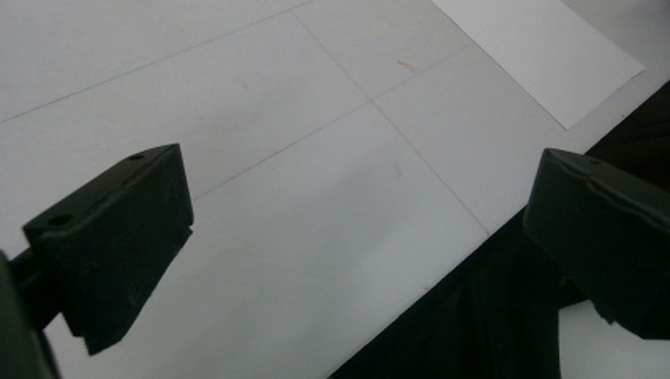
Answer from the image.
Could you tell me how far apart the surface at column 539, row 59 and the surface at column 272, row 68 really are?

about 197 mm

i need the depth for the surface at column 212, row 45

about 219 mm

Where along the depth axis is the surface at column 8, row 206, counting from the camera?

about 162 mm

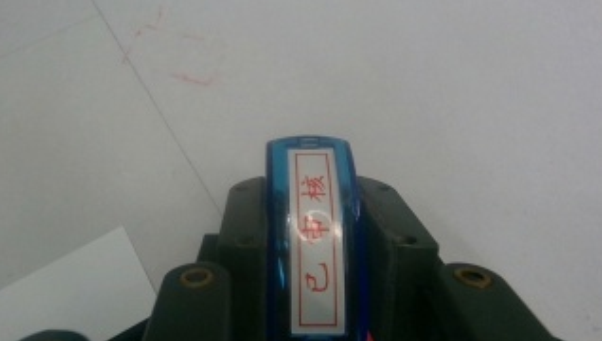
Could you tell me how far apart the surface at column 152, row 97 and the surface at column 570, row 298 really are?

about 178 mm

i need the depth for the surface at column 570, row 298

about 149 mm

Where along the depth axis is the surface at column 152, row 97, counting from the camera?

about 174 mm

